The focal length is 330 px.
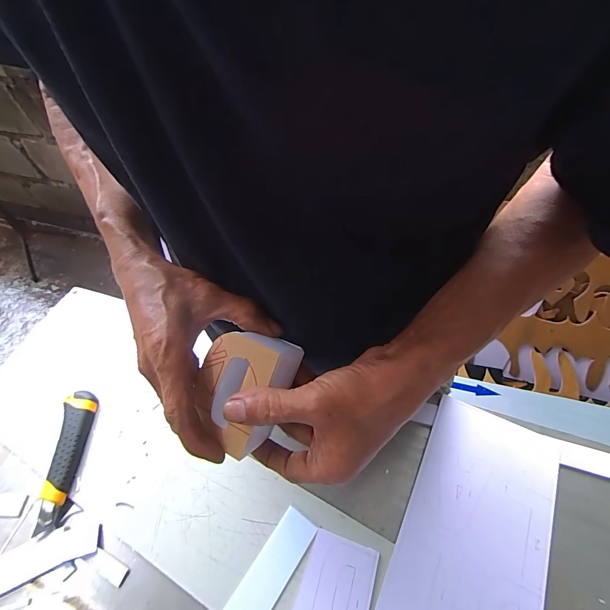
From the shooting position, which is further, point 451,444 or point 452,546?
point 451,444

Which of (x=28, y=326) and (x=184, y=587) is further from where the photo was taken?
(x=28, y=326)

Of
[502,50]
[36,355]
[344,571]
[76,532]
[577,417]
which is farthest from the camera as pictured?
[577,417]

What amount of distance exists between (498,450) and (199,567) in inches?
14.26

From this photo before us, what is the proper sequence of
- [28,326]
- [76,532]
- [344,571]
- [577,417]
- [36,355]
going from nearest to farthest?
1. [344,571]
2. [76,532]
3. [36,355]
4. [577,417]
5. [28,326]

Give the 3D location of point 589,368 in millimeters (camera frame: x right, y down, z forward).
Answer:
(927, 208, 1086)

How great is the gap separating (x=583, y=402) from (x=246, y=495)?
1.220 meters

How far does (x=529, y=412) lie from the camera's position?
1.115 metres

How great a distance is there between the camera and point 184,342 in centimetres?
23.3

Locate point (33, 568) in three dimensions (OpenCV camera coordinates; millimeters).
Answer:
(-298, 289, 365)

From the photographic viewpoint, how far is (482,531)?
358 millimetres

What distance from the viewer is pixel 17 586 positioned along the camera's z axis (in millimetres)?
358

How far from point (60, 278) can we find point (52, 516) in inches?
61.86

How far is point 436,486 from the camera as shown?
382 mm

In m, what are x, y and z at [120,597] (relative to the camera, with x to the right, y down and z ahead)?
(-0.193, 0.307, 0.350)

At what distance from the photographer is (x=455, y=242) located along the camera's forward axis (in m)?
0.275

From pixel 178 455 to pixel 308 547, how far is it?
188 millimetres

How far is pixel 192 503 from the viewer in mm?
391

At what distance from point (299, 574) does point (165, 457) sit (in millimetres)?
204

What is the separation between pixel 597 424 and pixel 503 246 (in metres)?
1.218

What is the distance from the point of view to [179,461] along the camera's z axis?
41.7cm

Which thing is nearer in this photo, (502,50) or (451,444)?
(502,50)

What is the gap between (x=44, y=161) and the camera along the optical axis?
4.551 ft
